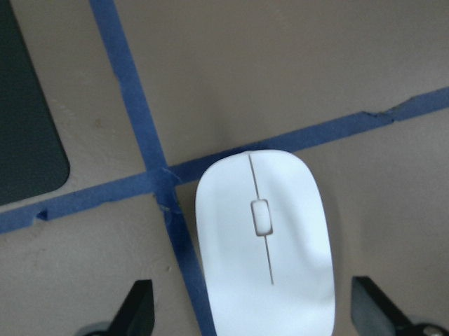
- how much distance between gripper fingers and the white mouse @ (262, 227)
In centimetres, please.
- Estimated at 3.4 centimetres.
